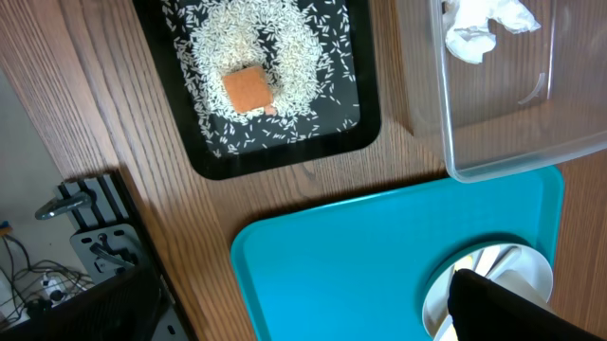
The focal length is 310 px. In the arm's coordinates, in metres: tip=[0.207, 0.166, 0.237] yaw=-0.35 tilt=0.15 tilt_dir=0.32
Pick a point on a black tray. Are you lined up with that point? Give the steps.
Black tray: at (338, 142)
Going straight down, the gripper lands at: (276, 121)
Error right in the picture ≈ 0.065 m
Error up in the picture ≈ -0.023 m
Picture right, in the arm's axes = (cos(yaw), sin(yaw)) = (cos(-0.35), sin(-0.35)) = (0.939, -0.343)
Picture up, in the arm's axes = (-sin(yaw), cos(yaw)) = (0.343, 0.939)
Move = error right * picture right + error up * picture up = 0.065 * (0.939, -0.343) + (-0.023) * (0.343, 0.939) = (0.053, -0.044) m
New position = tip + move = (0.207, 0.166) + (0.053, -0.044) = (0.260, 0.122) m
Length of the move = sqrt(0.053^2 + (-0.044)^2) = 0.069 m
Lined up (within 0.02 m)? 0.069 >= 0.02, so no
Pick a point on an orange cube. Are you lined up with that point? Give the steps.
Orange cube: at (245, 83)
Going straight down, the gripper lands at: (276, 121)
Error right in the picture ≈ -0.028 m
Error up in the picture ≈ 0.040 m
Picture right, in the arm's axes = (cos(yaw), sin(yaw)) = (cos(-0.35), sin(-0.35)) = (0.939, -0.343)
Picture up, in the arm's axes = (-sin(yaw), cos(yaw)) = (0.343, 0.939)
Move = error right * picture right + error up * picture up = -0.028 * (0.939, -0.343) + 0.040 * (0.343, 0.939) = (-0.013, 0.047) m
New position = tip + move = (0.207, 0.166) + (-0.013, 0.047) = (0.194, 0.213) m
Length of the move = sqrt((-0.013)^2 + 0.047^2) = 0.049 m
Lined up (within 0.02 m)? 0.049 >= 0.02, so no
